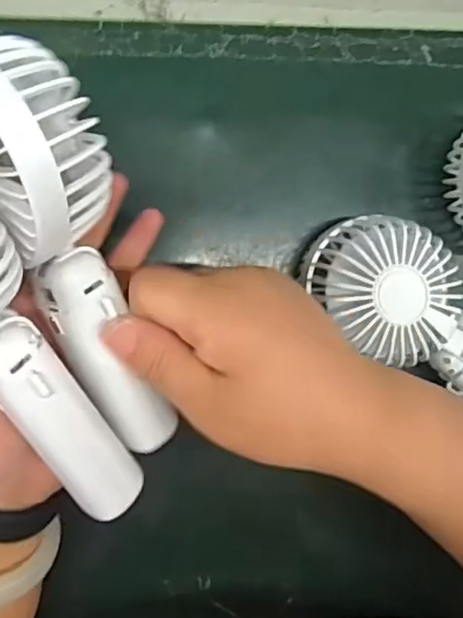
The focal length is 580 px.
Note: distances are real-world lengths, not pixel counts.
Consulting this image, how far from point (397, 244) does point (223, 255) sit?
0.103 m

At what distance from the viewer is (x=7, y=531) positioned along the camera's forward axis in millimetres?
290

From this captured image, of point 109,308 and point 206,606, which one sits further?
point 206,606

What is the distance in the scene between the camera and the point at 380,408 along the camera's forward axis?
251 millimetres

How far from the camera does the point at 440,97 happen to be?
1.258ft

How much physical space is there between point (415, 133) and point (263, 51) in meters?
0.114

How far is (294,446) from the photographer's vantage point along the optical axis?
0.785ft

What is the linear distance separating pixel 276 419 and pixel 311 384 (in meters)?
0.019

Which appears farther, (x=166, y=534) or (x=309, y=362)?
(x=166, y=534)

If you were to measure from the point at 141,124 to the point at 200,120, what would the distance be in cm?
3.8

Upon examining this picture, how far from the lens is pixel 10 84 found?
0.181 m

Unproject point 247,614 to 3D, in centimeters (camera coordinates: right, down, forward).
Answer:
(0.6, 17.2, 38.5)

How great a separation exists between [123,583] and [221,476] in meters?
0.083

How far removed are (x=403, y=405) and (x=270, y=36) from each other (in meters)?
0.240

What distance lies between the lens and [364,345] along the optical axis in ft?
1.127

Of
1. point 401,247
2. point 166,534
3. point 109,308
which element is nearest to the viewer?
point 109,308

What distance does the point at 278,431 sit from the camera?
238 millimetres

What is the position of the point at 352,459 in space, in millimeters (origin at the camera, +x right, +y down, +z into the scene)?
(45, 55, 245)

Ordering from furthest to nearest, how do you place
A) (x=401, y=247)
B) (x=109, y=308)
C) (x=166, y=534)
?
(x=166, y=534) → (x=401, y=247) → (x=109, y=308)

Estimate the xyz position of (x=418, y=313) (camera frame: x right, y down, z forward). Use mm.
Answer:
(103, 0, 343)

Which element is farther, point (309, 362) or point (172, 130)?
point (172, 130)

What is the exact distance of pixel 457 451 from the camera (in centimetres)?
26.9

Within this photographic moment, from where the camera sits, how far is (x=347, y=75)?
0.370 meters
